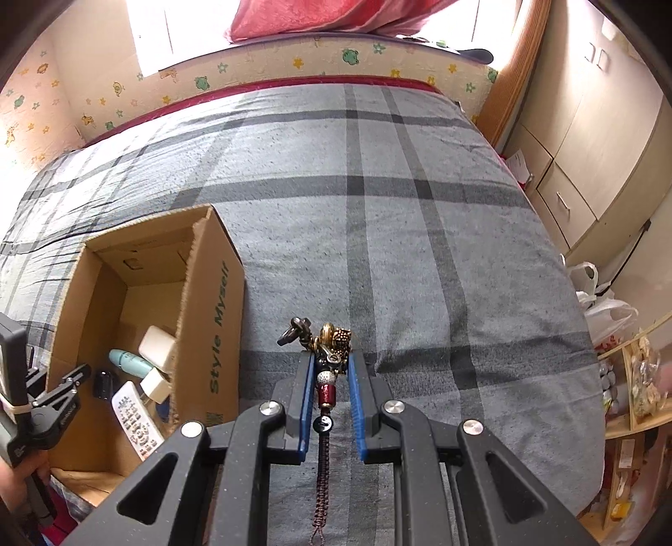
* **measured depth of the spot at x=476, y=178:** 41.0 centimeters
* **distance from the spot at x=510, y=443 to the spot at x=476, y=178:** 45.0 centimeters
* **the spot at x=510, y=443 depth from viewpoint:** 19.6 centimeters
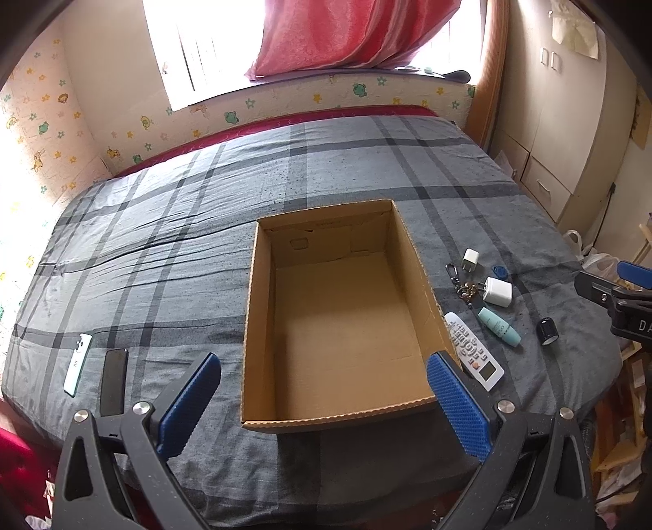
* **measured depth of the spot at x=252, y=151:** 77.9 centimeters
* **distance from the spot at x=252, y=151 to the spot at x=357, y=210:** 61.3 centimeters
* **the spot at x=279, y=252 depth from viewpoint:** 43.0 centimeters
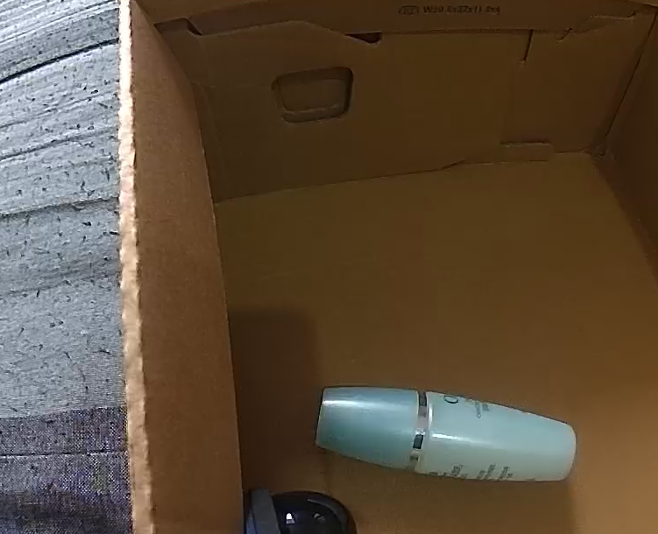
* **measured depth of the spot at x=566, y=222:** 23.4 centimeters
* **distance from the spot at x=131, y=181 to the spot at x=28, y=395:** 13.4 centimeters
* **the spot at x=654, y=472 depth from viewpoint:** 17.5 centimeters
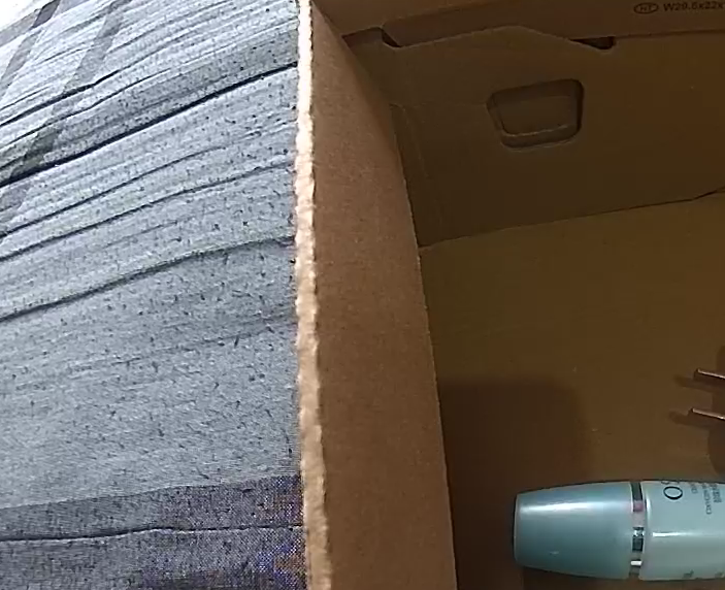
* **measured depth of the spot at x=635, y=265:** 20.7 centimeters
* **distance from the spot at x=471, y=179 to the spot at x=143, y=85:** 29.0 centimeters
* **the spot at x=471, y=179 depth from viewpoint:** 21.5 centimeters
